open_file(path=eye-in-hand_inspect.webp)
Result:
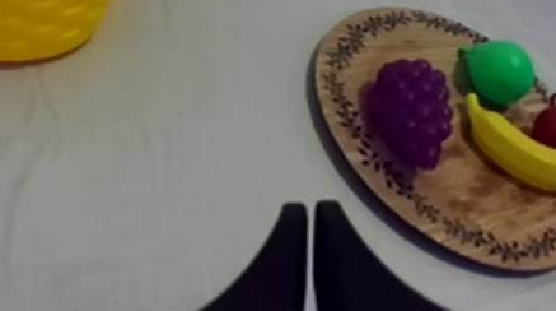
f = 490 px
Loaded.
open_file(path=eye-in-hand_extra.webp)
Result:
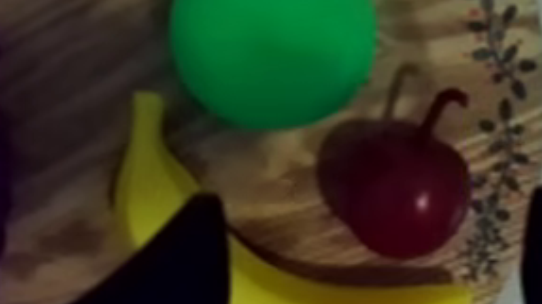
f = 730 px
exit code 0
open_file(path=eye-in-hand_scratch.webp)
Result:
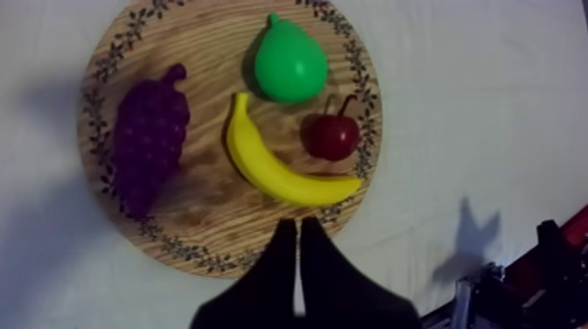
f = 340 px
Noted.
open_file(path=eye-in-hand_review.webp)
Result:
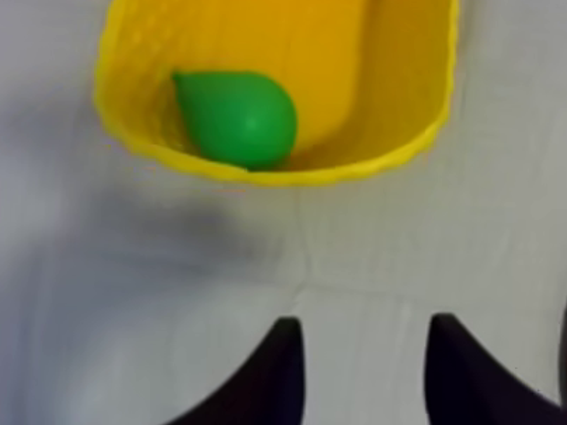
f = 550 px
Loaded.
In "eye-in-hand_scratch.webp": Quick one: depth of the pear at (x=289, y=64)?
30.0 cm
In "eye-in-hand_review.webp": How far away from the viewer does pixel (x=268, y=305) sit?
37.8 cm
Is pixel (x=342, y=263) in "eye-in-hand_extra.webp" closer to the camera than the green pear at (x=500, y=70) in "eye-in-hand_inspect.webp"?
yes
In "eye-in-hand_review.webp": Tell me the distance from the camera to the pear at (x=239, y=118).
34.4 cm
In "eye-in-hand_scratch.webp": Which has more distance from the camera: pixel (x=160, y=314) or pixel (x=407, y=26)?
pixel (x=407, y=26)
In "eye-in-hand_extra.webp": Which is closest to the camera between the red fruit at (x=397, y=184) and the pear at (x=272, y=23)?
the pear
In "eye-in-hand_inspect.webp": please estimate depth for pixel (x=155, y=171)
33.2 cm
